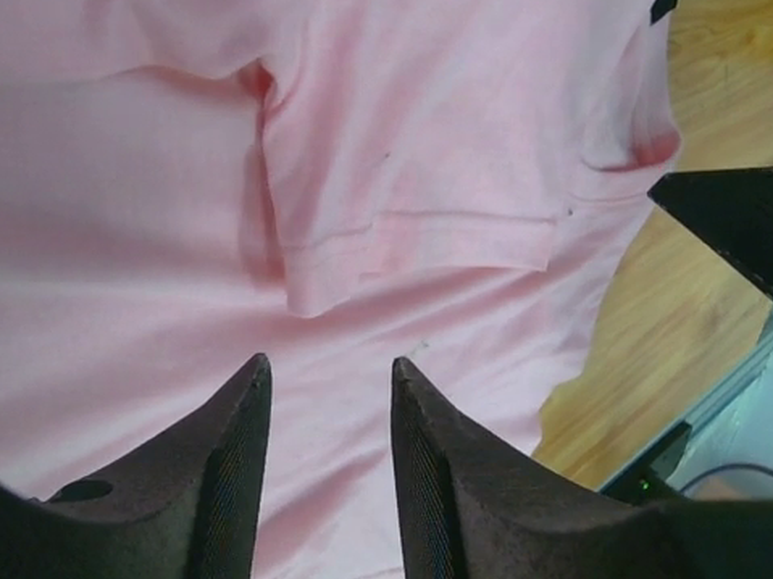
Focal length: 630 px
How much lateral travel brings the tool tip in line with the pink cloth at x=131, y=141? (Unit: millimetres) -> left by 50
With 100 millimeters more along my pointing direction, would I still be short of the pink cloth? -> No.
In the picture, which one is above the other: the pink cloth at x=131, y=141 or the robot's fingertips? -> The pink cloth at x=131, y=141.
